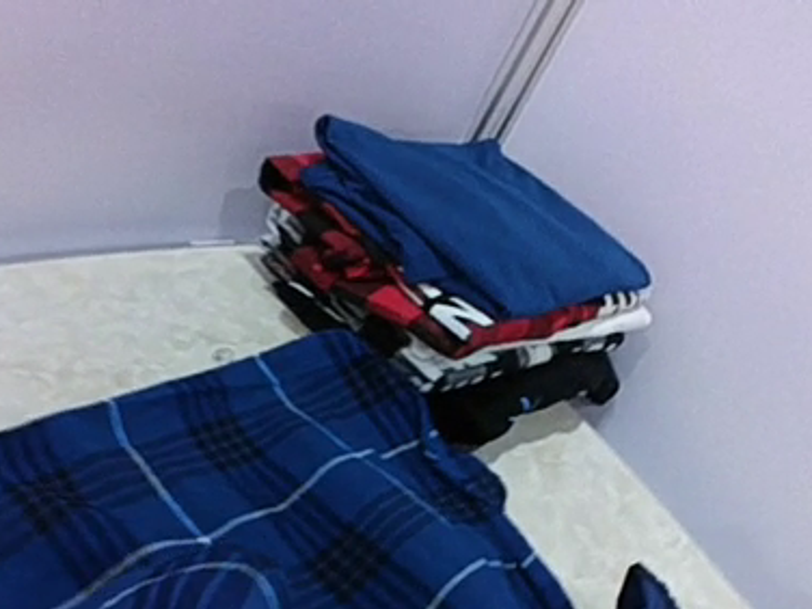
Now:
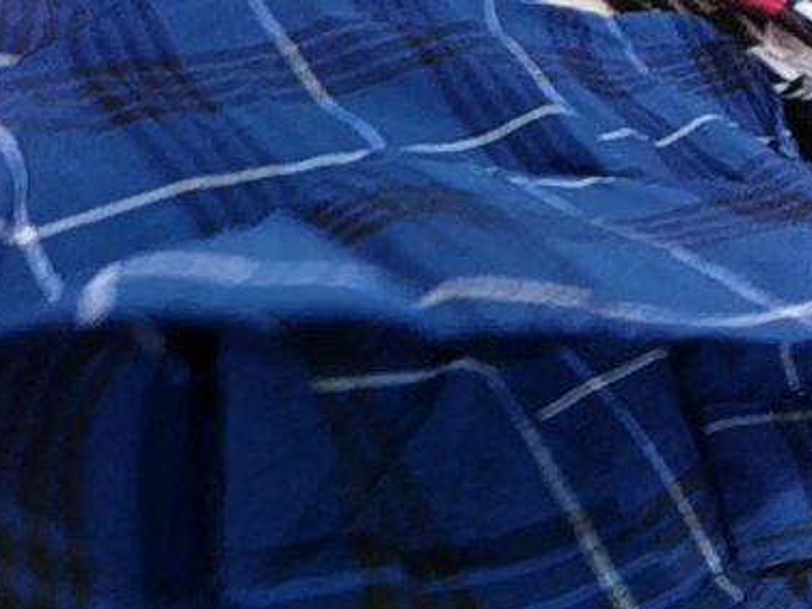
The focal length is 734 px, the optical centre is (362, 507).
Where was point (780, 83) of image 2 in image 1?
[424, 385]
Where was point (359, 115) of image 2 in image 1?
out of view
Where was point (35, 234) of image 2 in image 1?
out of view
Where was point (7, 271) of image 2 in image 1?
out of view
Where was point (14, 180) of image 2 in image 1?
out of view
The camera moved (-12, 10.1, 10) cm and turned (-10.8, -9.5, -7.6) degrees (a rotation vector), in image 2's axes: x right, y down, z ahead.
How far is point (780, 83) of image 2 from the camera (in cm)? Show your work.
Same point in image 1: (424, 385)
Lens distortion: too large to triangulate
Depth ≈ 35.0 cm
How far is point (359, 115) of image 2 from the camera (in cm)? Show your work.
Same point in image 1: out of view, so can't triangulate
Depth ≈ 23.4 cm
